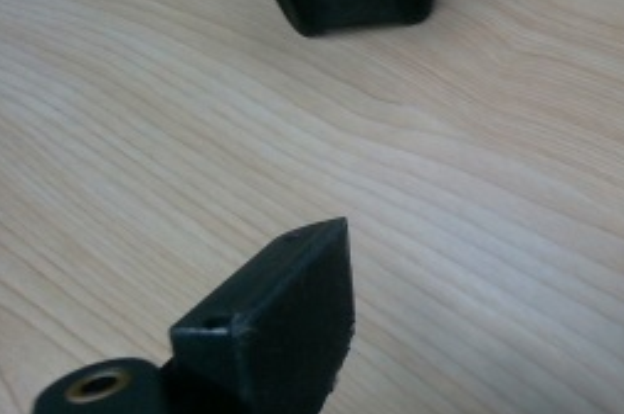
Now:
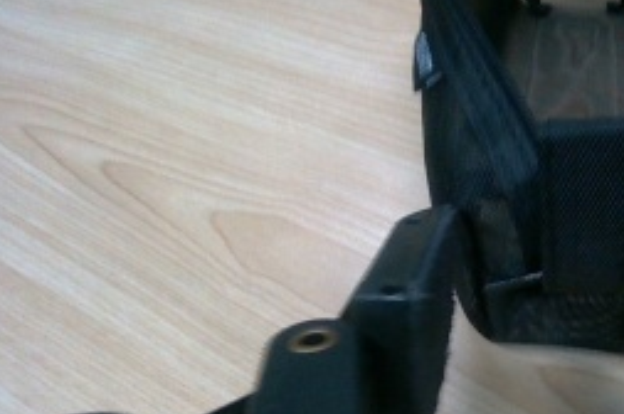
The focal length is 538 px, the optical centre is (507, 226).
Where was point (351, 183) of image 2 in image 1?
hidden
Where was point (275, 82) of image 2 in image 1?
[225, 178]
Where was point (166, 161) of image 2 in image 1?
[58, 307]
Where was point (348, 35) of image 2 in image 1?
[335, 103]
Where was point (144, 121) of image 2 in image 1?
[47, 231]
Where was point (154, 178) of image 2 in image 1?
[35, 338]
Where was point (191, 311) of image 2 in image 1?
out of view
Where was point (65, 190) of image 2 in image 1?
out of view
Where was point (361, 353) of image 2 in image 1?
on the gripper
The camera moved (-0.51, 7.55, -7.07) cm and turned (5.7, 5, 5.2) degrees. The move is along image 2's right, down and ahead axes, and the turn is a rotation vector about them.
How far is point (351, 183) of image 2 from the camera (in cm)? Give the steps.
Same point in image 1: hidden, so can't triangulate
Depth ~ 19.9 cm
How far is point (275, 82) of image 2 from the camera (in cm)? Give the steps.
Same point in image 1: (225, 178)
Lens distortion: small
Without the rotation = (225, 178) rotated by (-5.7, -5, -5.2) degrees = (162, 260)
Disparity in y = 260 - 82 = 178 px
Pixels from centre = 260 - 226 = 34 px
Depth = (focal length * move down - pixels from centre * move ahead) / disparity = (538 * 7.55 - 34 * (-7.07)) / 178 = (4061.9 - (-240.38)) / 178 = 4302.28 / 178 = 24.2 cm
